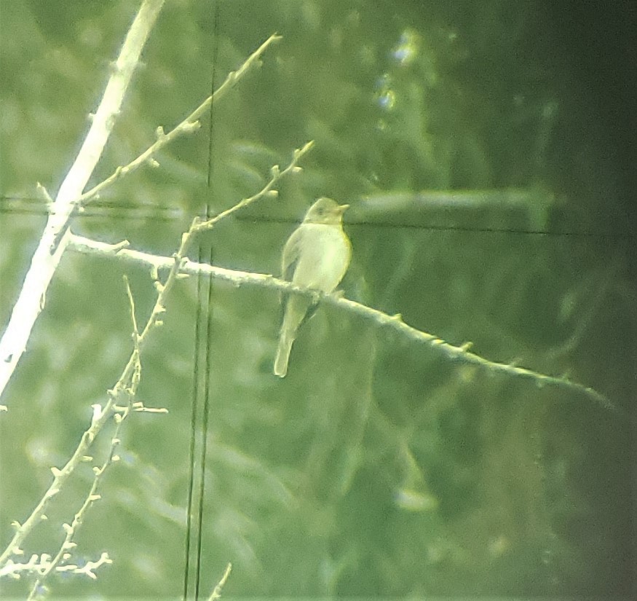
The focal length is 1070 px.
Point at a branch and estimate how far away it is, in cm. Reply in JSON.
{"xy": [343, 304], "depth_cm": 80.9}
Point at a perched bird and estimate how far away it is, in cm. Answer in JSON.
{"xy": [311, 266], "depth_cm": 80.1}
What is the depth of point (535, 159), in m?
0.830
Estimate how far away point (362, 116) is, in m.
0.809
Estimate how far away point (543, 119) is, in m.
0.829
